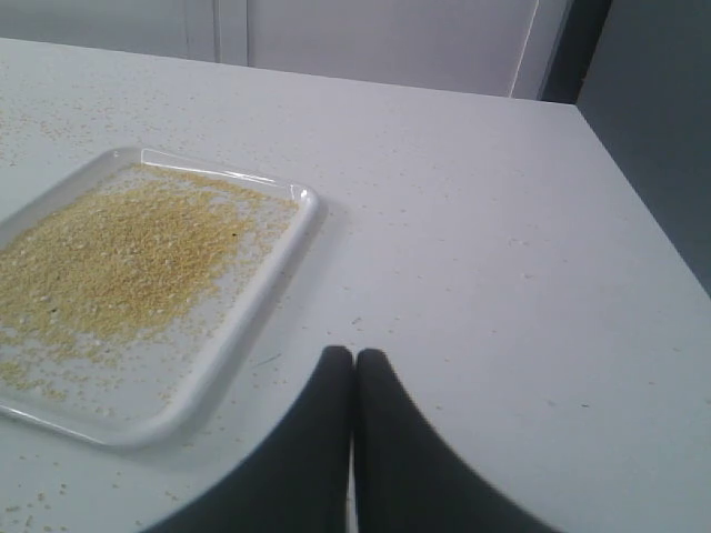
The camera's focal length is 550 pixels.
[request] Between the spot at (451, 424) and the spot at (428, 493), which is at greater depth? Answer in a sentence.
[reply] My answer is the spot at (451, 424).
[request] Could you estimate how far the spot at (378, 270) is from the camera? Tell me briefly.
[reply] Roughly 393 millimetres.
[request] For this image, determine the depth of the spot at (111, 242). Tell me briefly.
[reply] Somewhere near 389 millimetres.
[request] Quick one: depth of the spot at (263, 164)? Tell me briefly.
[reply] 500 millimetres.
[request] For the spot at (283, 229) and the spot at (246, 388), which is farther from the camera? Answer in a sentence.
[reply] The spot at (283, 229), it's more distant.
